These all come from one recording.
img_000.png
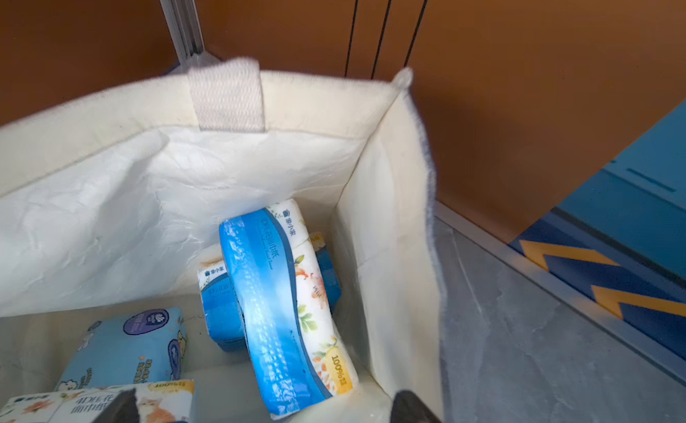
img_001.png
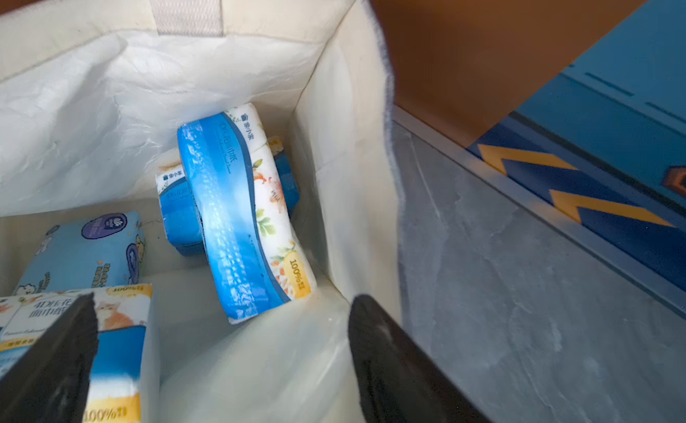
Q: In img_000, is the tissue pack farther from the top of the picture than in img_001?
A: Yes
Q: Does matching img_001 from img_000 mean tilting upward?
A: No
